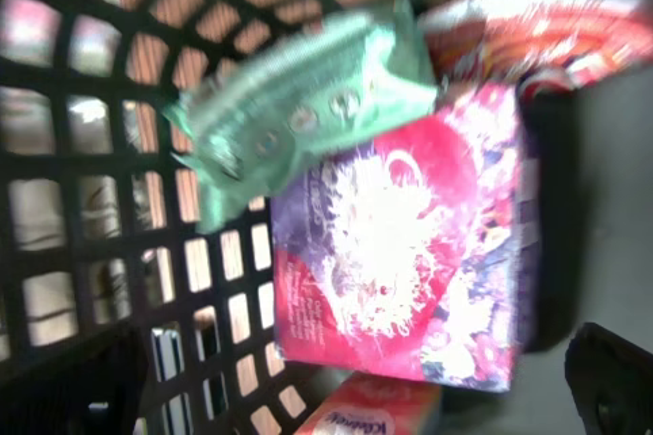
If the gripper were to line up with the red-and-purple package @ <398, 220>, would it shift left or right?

right

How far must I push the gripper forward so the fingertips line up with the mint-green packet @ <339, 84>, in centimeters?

11.2 cm

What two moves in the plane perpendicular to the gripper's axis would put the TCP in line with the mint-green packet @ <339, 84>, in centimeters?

left by 0.6 cm, up by 3.2 cm

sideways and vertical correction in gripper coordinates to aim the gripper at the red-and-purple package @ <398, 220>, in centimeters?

right by 1.9 cm, down by 2.3 cm

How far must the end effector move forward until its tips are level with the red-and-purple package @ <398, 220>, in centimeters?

9.5 cm

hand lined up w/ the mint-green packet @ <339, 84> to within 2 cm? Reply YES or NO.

NO

